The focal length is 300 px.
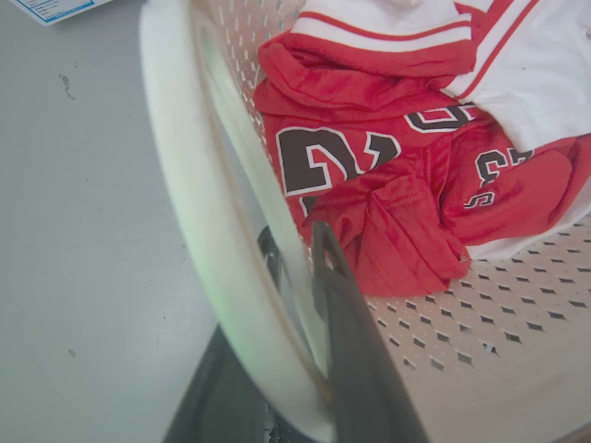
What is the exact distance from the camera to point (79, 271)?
237 mm

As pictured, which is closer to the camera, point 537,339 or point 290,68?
point 537,339

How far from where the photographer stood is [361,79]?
0.192 m

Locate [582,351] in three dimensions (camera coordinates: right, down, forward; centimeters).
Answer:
(12.3, 5.6, 12.3)

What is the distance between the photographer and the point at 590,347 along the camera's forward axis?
12.3 cm

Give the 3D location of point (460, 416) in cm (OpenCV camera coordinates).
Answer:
(6.2, 7.4, 11.2)

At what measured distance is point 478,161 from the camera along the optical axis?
0.639ft

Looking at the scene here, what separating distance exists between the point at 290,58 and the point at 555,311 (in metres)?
0.209

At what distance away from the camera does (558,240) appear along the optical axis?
0.638ft

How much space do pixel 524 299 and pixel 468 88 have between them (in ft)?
0.443

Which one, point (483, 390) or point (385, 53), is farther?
point (385, 53)

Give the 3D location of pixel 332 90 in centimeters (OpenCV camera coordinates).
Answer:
(2.4, -8.5, 19.3)

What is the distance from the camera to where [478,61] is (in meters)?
0.187

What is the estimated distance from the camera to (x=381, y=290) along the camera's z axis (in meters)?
0.200

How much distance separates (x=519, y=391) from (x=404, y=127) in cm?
16.1

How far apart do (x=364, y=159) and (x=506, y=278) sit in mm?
117

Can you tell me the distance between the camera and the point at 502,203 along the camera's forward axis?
196 millimetres

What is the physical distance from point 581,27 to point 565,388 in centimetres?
24.7

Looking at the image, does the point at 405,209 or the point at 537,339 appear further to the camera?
the point at 405,209

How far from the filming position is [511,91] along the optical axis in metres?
0.189

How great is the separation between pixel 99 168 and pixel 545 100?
12.53 inches
